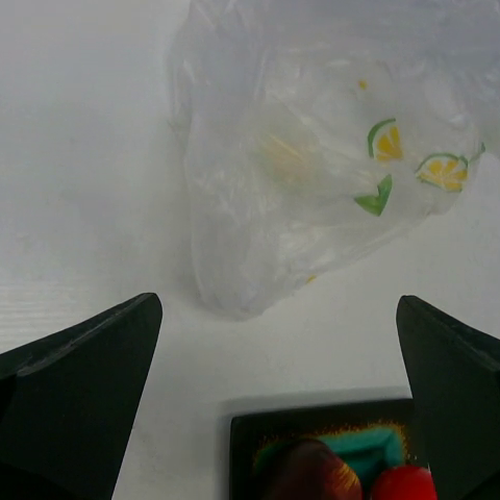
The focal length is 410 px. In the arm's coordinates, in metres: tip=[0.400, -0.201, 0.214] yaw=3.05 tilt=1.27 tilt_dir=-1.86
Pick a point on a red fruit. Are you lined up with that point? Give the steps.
Red fruit: at (407, 481)
Where the gripper would land if lowered vertically: (148, 347)
Error right in the image: about 0.195 m
Error up in the image: about -0.097 m
Image right, in the arm's axes = (cos(yaw), sin(yaw)) = (cos(3.05), sin(3.05)) = (-0.996, 0.091)
Image up, in the arm's axes = (-sin(yaw), cos(yaw)) = (-0.091, -0.996)
Move = error right * image right + error up * image up = 0.195 * (-0.996, 0.091) + (-0.097) * (-0.091, -0.996) = (-0.185, 0.114) m
Goal = tip + move = (0.400, -0.201) + (-0.185, 0.114) = (0.215, -0.087) m
Distance to move = sqrt((-0.185)^2 + 0.114^2) = 0.217 m
Lined up (within 0.02 m)? 0.217 >= 0.02, so no
